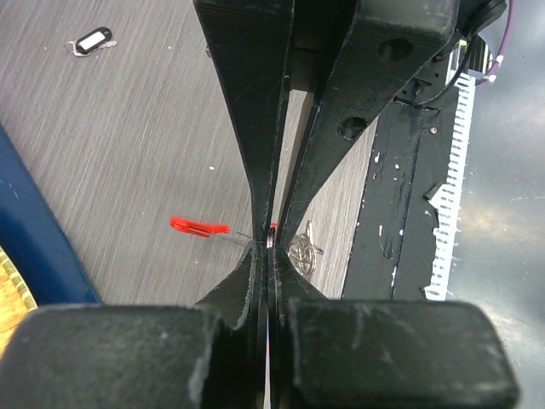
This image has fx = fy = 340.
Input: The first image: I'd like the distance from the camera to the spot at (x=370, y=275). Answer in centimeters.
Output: 40.1
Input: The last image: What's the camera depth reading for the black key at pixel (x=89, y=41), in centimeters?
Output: 41.6
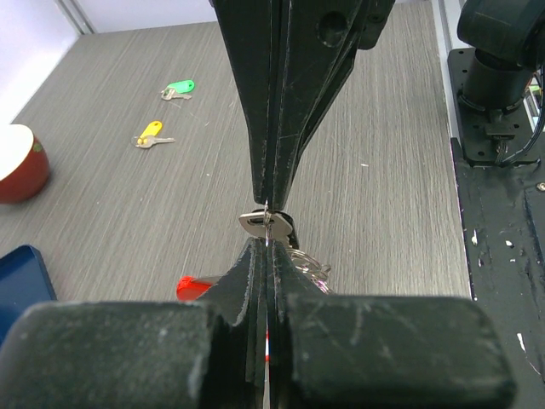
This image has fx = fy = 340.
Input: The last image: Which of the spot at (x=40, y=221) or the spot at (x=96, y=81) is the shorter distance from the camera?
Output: spot at (x=40, y=221)
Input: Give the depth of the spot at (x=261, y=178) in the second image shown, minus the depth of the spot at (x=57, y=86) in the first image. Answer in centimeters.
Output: -26.8
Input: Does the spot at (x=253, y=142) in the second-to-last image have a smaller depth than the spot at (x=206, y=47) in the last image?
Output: yes
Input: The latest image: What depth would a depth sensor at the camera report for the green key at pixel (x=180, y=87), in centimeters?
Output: 53.6
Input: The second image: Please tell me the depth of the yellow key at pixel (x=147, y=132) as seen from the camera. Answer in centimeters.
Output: 49.0
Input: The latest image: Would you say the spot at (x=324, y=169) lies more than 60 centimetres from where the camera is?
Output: no
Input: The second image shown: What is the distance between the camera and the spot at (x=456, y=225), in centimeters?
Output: 32.7
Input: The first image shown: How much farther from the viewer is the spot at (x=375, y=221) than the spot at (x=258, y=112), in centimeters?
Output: 31.0
